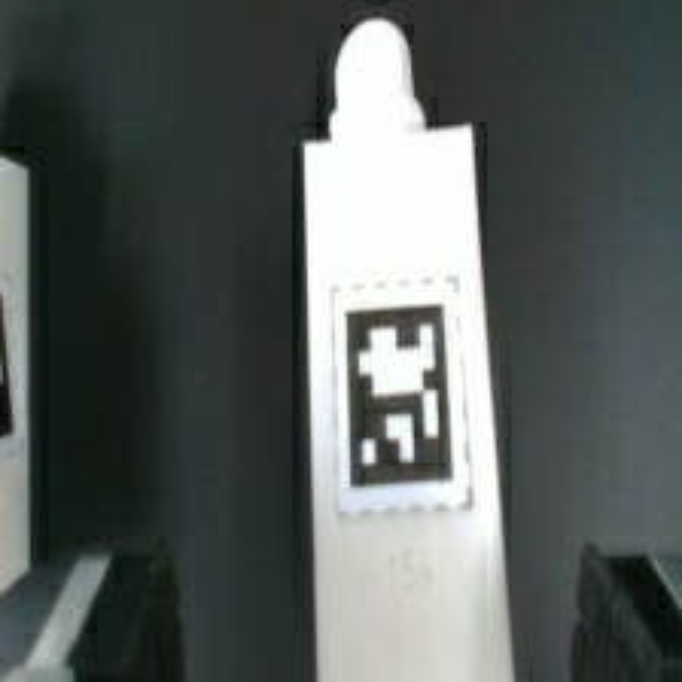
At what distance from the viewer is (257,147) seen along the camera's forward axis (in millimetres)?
137

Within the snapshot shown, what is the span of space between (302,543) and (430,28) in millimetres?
90

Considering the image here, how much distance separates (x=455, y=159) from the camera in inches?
3.91

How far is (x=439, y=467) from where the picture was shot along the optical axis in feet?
0.301

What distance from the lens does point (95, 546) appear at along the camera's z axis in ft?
0.402

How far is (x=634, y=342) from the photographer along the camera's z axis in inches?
5.08

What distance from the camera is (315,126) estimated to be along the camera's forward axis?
0.137m

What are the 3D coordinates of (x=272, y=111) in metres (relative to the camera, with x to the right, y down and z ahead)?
(-0.021, -0.036, 0.138)

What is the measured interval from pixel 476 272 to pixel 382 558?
3.7 cm

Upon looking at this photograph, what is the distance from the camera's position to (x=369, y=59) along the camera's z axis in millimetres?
115

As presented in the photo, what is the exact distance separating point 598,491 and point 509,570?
0.026 meters

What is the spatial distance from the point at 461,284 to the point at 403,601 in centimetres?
3.6

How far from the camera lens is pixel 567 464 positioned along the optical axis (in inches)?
4.91

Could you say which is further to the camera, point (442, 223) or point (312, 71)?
point (312, 71)

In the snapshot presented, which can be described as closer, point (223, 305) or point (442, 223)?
point (442, 223)

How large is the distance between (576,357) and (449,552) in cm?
6.1

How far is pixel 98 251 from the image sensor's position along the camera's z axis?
0.434ft

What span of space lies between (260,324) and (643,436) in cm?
10.2

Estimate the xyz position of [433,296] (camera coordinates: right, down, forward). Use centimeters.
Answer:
(1.8, -0.4, 9.6)

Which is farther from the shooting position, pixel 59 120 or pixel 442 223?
pixel 59 120

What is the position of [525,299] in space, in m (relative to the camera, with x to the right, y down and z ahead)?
(0.049, -0.005, 0.131)
